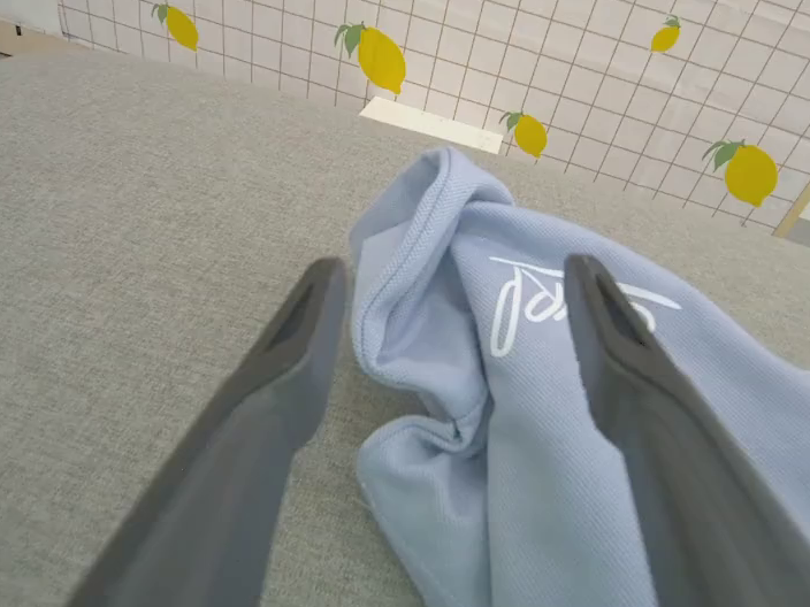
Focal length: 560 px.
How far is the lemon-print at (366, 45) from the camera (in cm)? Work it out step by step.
Physical size ≈ 12.0 cm
Edge pixels: (345, 24), (402, 81)
Apparent size = √((402 - 345)² + (81 - 24)²) = 81 px
Depth = focal length · physical size / apparent size = 560 · 12.0 / 81 = 83.0 cm
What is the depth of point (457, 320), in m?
0.173
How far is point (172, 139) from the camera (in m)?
0.304
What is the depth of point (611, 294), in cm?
9.2
